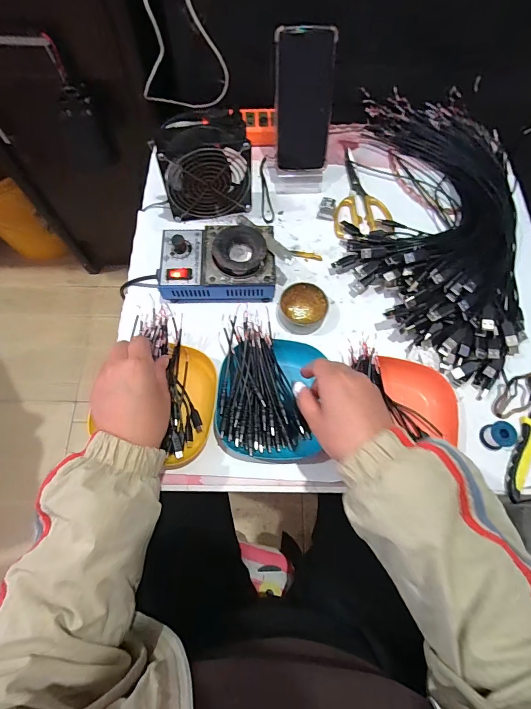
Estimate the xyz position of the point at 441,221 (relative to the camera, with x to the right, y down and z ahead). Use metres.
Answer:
(0.261, -0.197, 0.542)

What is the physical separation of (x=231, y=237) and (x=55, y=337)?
77.0 cm

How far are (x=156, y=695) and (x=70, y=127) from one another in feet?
2.53

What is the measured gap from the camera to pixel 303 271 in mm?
514

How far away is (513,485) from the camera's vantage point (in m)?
0.41

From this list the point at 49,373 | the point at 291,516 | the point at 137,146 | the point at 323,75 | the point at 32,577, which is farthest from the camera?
the point at 49,373

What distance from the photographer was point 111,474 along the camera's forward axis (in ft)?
1.02

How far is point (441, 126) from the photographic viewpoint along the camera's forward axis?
22.76 inches

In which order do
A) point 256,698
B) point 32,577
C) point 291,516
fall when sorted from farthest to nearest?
point 291,516 > point 32,577 > point 256,698

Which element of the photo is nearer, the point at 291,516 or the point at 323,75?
the point at 323,75

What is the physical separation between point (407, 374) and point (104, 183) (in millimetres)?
699

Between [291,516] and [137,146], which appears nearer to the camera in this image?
[137,146]

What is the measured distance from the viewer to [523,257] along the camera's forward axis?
0.53 metres

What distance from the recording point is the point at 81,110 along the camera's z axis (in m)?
0.59

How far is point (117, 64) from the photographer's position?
0.55 meters

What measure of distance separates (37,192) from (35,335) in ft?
1.27

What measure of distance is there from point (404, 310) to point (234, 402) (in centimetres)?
24.7

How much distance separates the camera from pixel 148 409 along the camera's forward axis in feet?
1.14

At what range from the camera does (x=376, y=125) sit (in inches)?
23.68

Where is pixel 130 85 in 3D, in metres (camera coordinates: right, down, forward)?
(-0.213, -0.426, 0.577)

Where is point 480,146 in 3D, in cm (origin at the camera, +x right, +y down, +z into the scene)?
(32.9, -31.9, 55.7)

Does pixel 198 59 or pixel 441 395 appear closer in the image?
pixel 441 395

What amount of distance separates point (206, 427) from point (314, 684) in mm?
252
